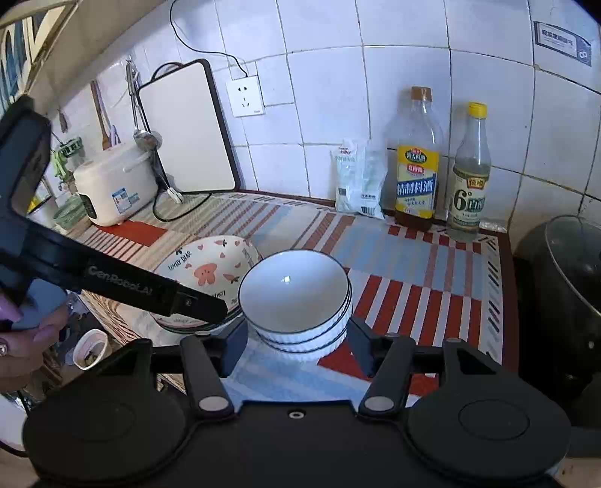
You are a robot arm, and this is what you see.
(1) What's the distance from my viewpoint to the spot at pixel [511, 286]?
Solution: approx. 35.3 cm
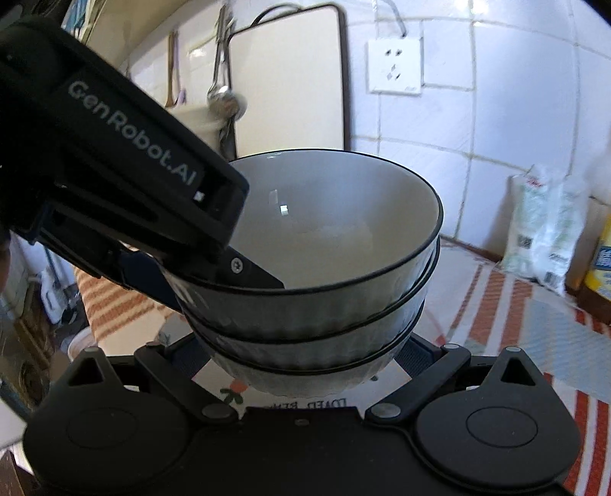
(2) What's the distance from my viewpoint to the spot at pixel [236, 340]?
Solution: approx. 7.7 cm
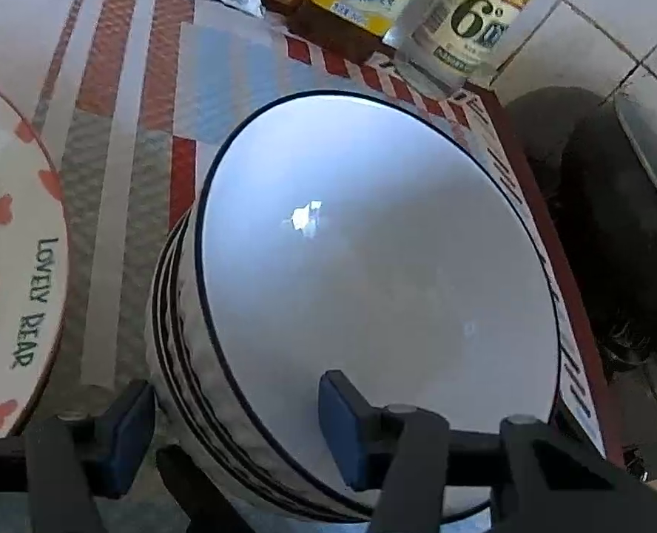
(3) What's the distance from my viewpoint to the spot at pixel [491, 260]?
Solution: approx. 17.9 cm
